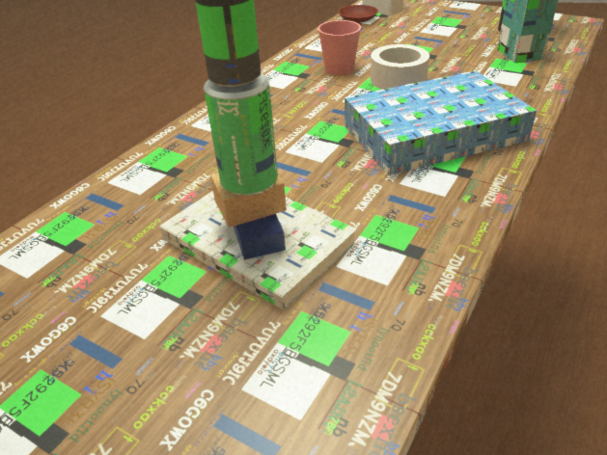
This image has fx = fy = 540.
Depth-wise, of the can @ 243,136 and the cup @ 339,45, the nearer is the can.
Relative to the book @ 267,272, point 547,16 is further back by 0.405 m.
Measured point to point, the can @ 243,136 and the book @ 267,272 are 0.154 m apart.
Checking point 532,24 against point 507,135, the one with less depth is point 507,135.
